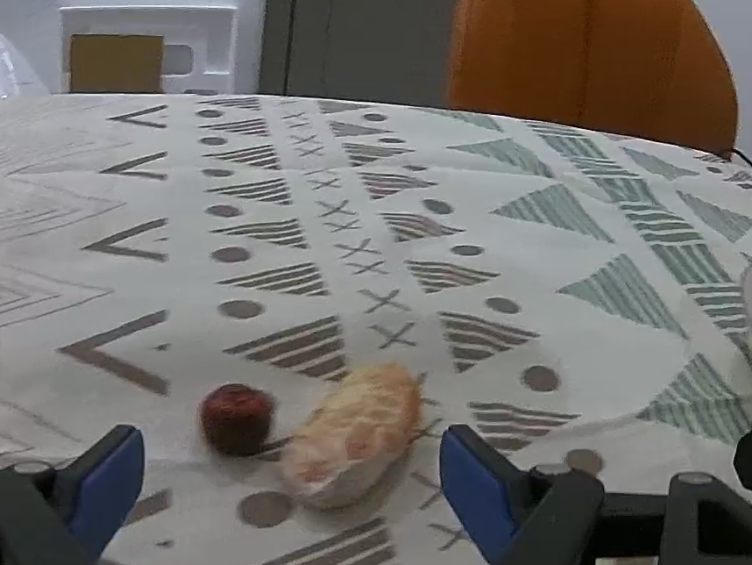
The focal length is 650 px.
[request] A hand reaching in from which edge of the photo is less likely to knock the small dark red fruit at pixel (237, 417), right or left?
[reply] Right
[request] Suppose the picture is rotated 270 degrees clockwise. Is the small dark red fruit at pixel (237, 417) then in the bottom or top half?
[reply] Bottom
